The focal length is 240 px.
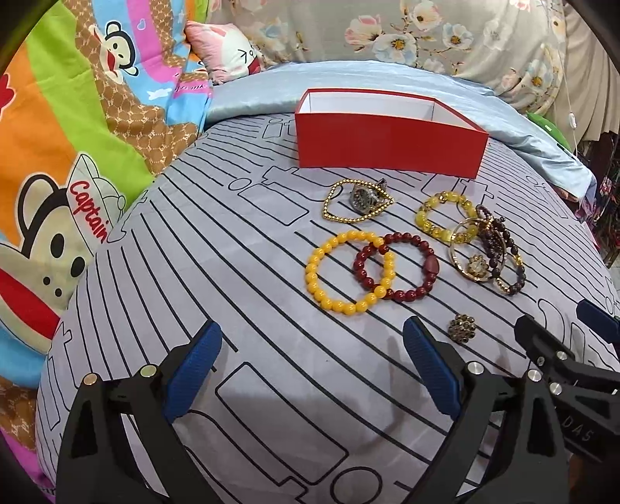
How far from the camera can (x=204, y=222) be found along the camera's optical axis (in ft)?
0.68

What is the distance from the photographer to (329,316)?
5.57 inches

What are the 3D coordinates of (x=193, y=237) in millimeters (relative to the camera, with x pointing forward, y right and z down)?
(193, -103, -12)

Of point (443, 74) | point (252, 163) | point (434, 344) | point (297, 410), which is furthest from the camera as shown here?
point (443, 74)

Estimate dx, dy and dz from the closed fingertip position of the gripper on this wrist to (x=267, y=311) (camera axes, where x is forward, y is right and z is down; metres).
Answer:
(0.015, -0.027, 0.003)

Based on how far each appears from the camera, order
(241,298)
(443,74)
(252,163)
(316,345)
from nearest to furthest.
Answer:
(316,345) < (241,298) < (252,163) < (443,74)

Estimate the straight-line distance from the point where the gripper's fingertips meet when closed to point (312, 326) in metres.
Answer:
0.01

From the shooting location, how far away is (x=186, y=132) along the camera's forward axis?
38.1cm

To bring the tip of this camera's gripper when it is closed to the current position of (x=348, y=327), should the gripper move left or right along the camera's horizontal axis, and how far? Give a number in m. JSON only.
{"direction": "right", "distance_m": 0.023}

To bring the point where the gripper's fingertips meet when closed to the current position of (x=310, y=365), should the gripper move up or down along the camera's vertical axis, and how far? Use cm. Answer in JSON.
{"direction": "down", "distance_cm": 2.8}

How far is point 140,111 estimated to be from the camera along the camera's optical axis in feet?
1.04

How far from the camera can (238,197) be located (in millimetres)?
228

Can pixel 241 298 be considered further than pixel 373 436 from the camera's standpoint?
Yes

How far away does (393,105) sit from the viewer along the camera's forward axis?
34.0 centimetres

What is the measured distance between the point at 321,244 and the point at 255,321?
0.251 ft

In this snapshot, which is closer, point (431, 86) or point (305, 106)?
point (305, 106)

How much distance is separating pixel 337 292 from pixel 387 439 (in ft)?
0.32

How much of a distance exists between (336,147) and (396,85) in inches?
20.50

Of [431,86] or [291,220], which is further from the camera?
[431,86]

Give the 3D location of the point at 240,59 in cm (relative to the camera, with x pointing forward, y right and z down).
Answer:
(72.1, -29.1, -80.0)

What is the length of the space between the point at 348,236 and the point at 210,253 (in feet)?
0.36

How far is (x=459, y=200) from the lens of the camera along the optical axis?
21.0cm

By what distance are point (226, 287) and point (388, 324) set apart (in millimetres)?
110

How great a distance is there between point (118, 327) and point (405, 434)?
20.6cm

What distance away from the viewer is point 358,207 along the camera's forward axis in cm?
20.6

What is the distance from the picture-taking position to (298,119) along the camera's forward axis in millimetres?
218

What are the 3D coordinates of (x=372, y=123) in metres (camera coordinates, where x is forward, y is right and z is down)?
(0.214, 0.064, -0.132)
